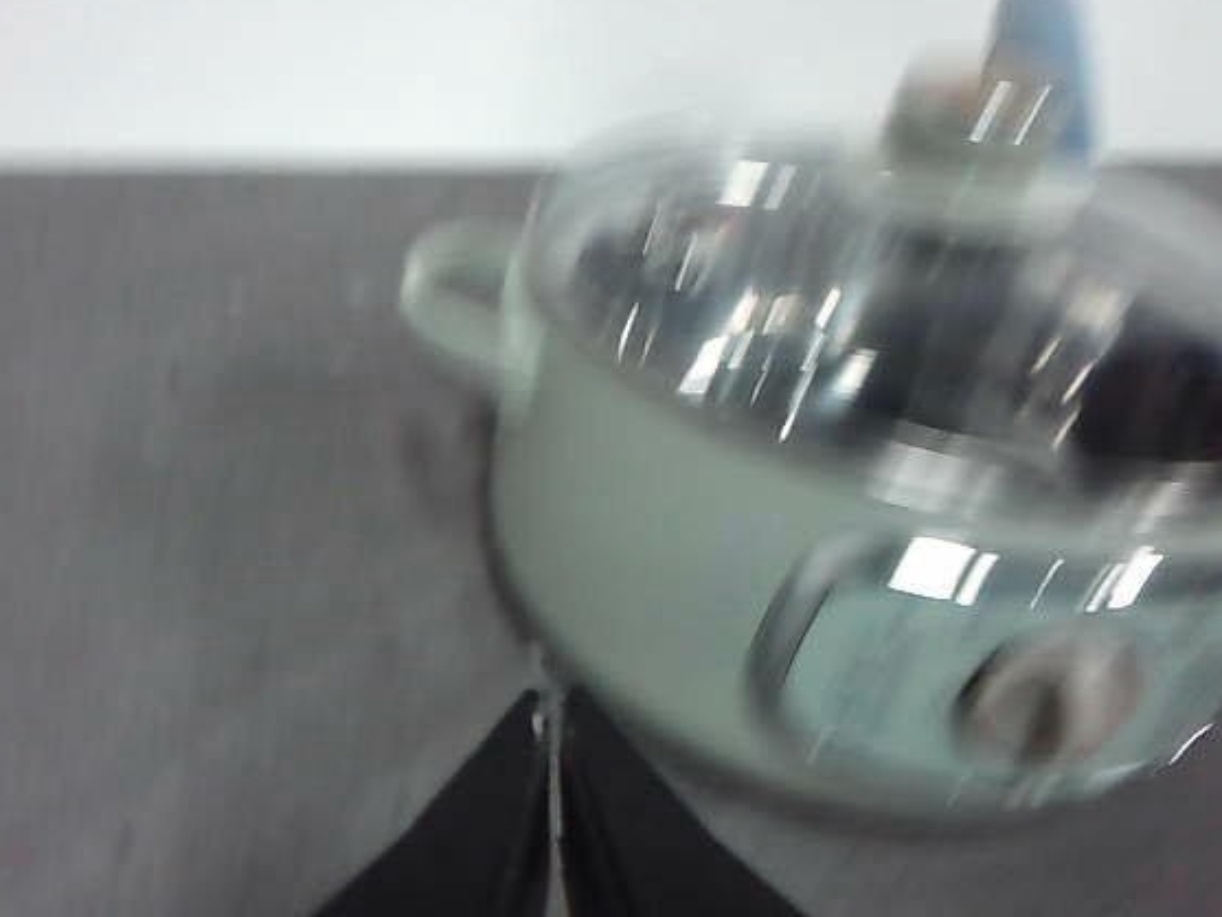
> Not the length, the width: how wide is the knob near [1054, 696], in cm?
Maybe 4.3 centimetres.
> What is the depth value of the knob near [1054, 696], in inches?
It's roughly 8.8 inches from the lens.
